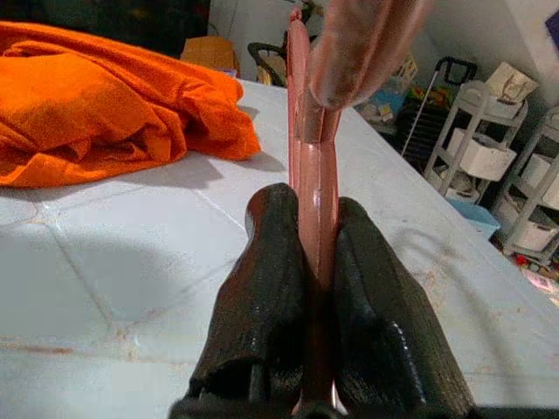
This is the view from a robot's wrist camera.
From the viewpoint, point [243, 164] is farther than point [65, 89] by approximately 10 centimeters.
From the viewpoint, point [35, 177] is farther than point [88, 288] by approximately 6 centimeters.
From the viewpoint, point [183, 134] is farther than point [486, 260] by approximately 5 centimeters.
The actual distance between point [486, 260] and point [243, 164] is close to 24 centimeters.
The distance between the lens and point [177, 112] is 34 centimeters.
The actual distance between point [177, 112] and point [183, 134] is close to 2 centimeters.
